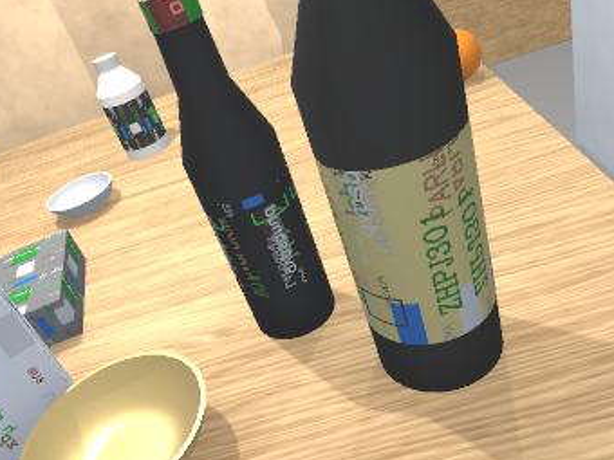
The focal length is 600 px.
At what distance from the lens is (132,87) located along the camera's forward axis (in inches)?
29.03

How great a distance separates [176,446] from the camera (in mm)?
360

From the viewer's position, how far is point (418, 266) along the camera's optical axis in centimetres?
29.0

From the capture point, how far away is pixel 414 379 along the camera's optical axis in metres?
0.341

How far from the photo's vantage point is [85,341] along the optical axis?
1.589ft

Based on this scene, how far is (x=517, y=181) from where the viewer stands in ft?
1.608

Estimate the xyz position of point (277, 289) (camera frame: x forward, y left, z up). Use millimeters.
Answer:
(390, 20, -39)

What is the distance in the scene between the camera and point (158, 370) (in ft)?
1.291

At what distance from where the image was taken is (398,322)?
31.7 centimetres

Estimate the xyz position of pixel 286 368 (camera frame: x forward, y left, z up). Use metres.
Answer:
(0.392, 0.014, -0.092)

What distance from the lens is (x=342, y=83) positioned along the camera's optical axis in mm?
245

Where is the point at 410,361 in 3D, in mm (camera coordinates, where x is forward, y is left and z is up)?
(333, -58, -74)
